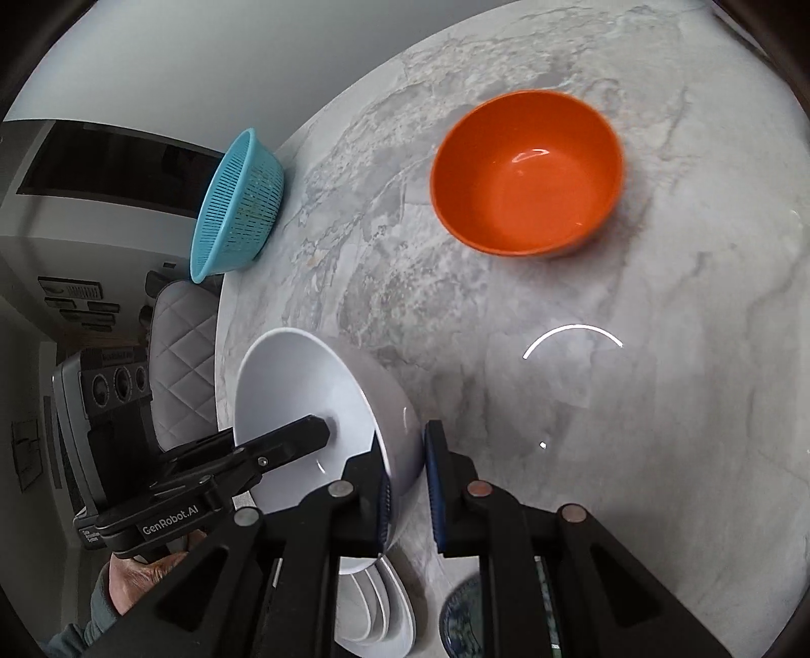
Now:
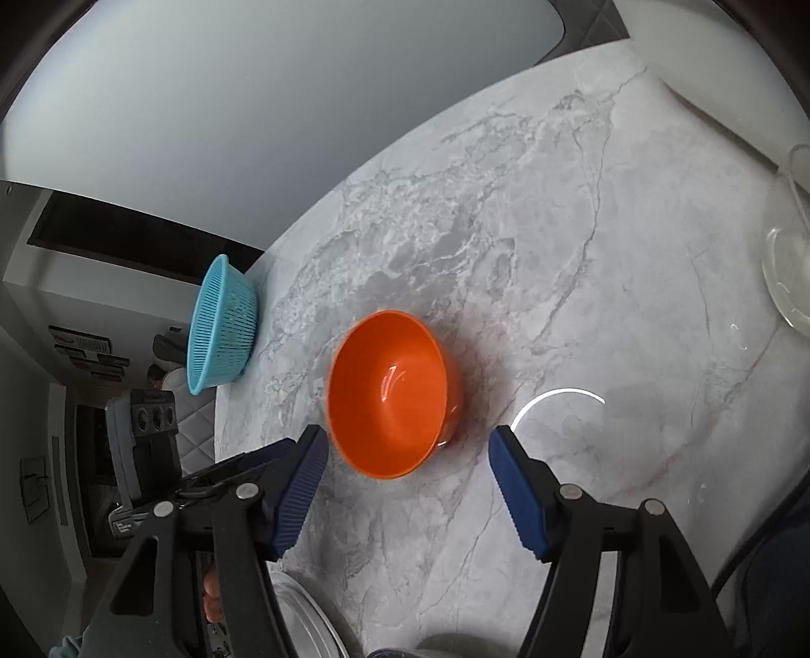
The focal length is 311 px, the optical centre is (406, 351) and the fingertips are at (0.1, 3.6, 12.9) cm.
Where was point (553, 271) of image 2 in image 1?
[660, 104]
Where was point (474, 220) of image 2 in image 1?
[572, 65]
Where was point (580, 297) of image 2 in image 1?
[690, 125]
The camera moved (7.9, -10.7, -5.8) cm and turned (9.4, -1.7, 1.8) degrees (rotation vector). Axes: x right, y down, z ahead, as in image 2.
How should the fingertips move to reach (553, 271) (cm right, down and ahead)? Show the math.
Same point in image 1: (660, 104)
Lens distortion: too large to triangulate
Depth by eye: about 18.5 cm
Right of the camera: about 9.8 cm
Down from the camera: about -5.3 cm
Offset = (right, down, depth) - fingertips = (9.8, -5.3, 18.5) - (0.1, 3.6, 12.9) = (9.7, -8.9, 5.6) cm
Would closing now pinch that exact spot? no
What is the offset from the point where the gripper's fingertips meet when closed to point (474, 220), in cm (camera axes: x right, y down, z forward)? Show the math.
Same point in image 1: (572, 65)
Lens distortion: too large to triangulate
Depth by eye: about 23.4 cm
Right of the camera: about 5.5 cm
Down from the camera: about -10.7 cm
Offset = (right, down, depth) - fingertips = (5.5, -10.7, 23.4) - (0.1, 3.6, 12.9) = (5.4, -14.3, 10.5) cm
Would closing now pinch that exact spot? no
